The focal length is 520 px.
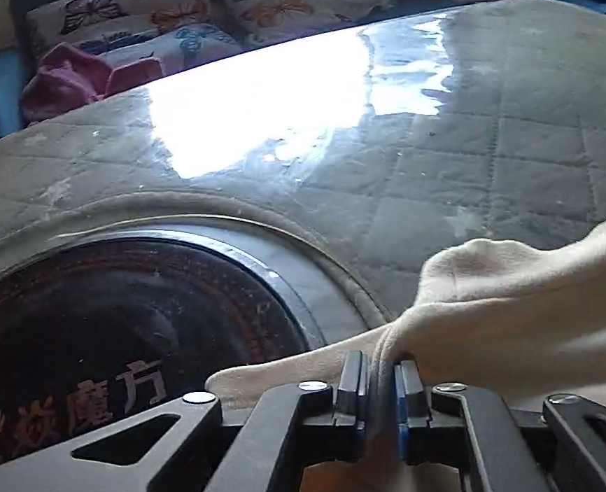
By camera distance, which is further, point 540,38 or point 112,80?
point 112,80

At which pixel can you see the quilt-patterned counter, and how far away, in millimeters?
(513, 108), 333 millimeters

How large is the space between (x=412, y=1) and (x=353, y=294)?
6.230 ft

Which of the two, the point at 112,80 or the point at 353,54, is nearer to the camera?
the point at 353,54

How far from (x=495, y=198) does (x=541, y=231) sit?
34 millimetres

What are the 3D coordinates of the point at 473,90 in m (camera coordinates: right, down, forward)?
(0.125, -0.116, 0.362)

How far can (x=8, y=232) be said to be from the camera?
1.003 feet

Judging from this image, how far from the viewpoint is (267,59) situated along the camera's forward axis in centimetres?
46.8

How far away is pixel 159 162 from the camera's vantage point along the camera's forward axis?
339 millimetres

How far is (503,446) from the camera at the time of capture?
77 mm

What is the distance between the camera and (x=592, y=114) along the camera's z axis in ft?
1.035

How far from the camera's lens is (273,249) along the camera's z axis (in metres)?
0.253

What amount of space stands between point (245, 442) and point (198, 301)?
155 millimetres

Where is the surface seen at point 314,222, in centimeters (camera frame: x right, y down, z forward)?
(0.6, -1.1, 25.8)

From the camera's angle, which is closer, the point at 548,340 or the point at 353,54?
the point at 548,340

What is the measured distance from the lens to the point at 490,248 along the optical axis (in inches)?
6.95

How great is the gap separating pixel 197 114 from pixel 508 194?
0.797 feet

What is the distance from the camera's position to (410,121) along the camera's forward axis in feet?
1.089
